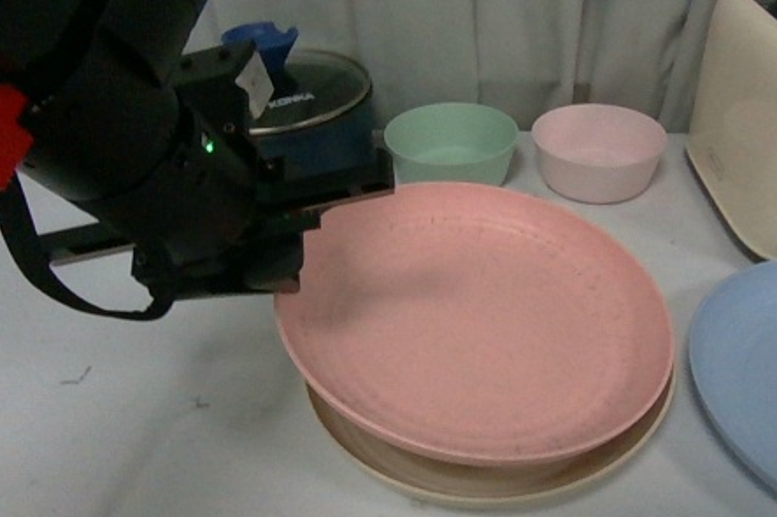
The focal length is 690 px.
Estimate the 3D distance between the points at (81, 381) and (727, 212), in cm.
48.1
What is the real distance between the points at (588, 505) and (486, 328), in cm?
13.1
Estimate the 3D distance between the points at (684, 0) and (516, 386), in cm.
38.9
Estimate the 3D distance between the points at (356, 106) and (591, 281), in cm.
24.0
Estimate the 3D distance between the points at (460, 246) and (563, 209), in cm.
13.3
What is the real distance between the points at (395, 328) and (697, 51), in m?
0.375
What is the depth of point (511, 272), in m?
0.499
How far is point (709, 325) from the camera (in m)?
0.444
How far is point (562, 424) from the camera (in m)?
0.386
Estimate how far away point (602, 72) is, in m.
0.644
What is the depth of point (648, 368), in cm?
41.4
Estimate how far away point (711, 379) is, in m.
0.420
